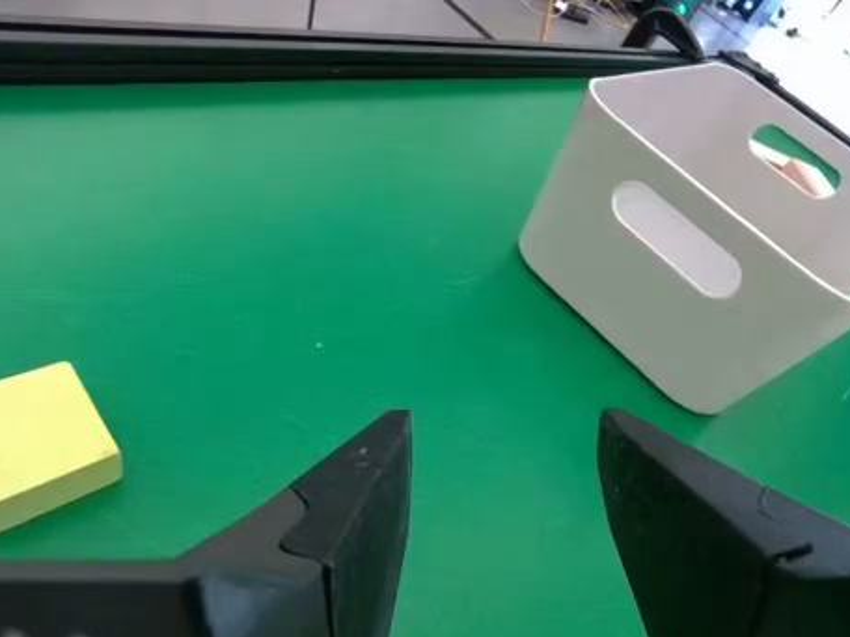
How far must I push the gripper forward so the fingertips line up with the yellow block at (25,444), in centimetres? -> The yellow block at (25,444): 2.4 cm.
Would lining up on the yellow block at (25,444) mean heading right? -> no
